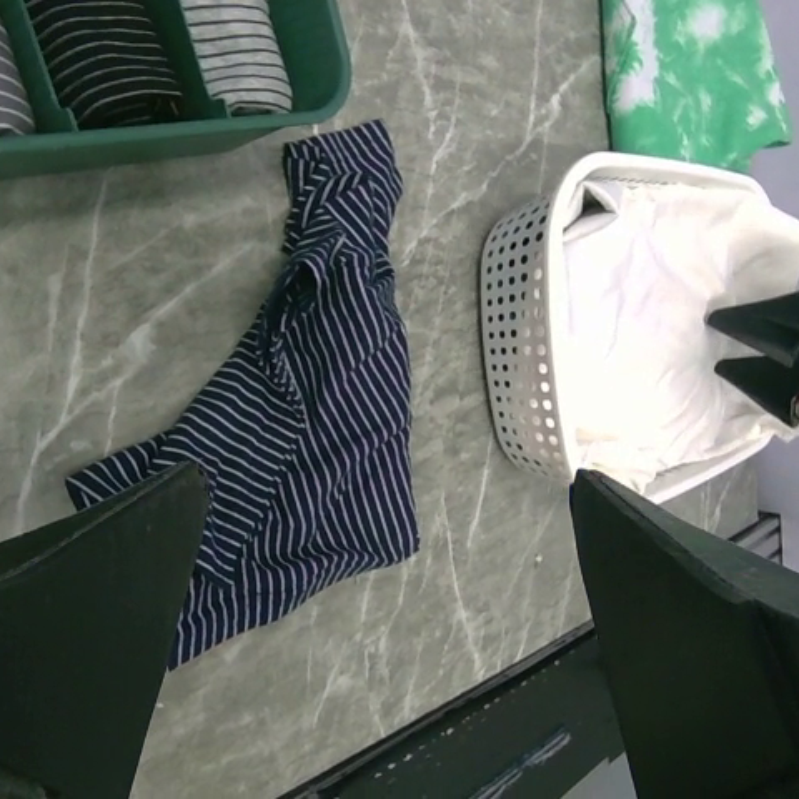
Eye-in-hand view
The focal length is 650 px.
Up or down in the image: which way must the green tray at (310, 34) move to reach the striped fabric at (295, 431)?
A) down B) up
A
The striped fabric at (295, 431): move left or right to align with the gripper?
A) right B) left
A
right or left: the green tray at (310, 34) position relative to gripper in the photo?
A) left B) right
A
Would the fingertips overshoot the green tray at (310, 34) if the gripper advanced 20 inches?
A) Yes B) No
A
